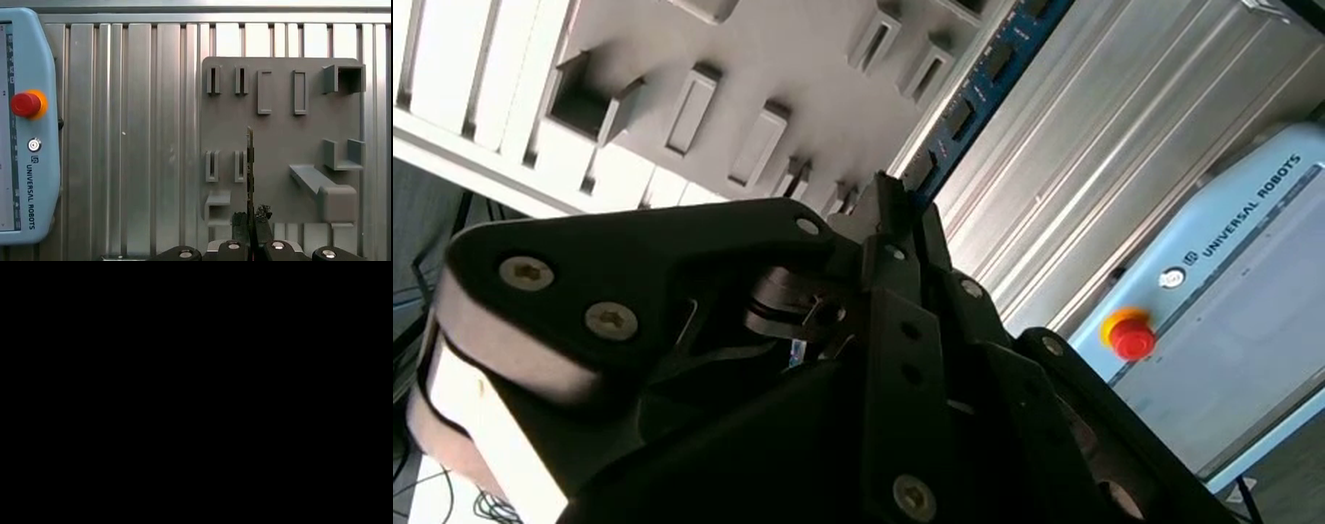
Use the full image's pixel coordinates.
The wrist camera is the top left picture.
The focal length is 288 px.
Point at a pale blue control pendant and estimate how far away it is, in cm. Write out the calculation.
Pixel: (23, 166)
Endpoints: (30, 9), (30, 243)
Size in the image = 243 - 9 = 234 px
True size ≈ 28.8 cm
Depth = focal length × true size / size in the image = 288 × 28.8 / 234 = 35.4 cm
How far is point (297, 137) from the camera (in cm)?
37.5
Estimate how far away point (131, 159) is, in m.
0.38
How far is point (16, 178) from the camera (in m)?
0.35
